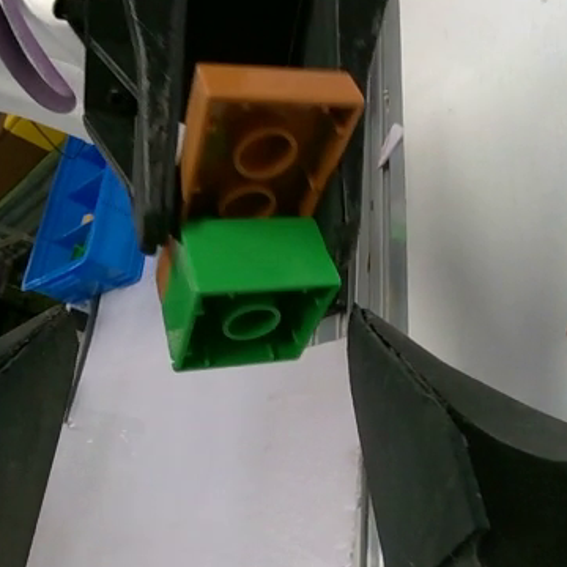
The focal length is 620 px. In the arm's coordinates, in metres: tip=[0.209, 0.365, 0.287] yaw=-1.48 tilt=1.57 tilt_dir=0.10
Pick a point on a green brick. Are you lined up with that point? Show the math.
Green brick: at (254, 284)
Spot straight below the gripper: (212, 318)
Gap right in the picture ≈ 0.025 m
Gap up in the picture ≈ -0.008 m, ignoring height (the point only appears above the landing spot because of the viewpoint)
Picture right, in the arm's axes = (cos(yaw), sin(yaw)) = (cos(-1.48), sin(-1.48)) = (0.091, -0.996)
Picture up, in the arm's axes = (-sin(yaw), cos(yaw)) = (0.996, 0.091)
Move = gap right × picture right + gap up × picture up = 0.025 × (0.091, -0.996) + (-0.008) × (0.996, 0.091) = (-0.006, -0.026) m
Target = tip + move = (0.209, 0.365) + (-0.006, -0.026) = (0.203, 0.339) m
Length of the move = √((-0.006)² + (-0.026)²) = 0.027 m
Lined up (within 0.02 m)? 0.027 ≥ 0.02, so no
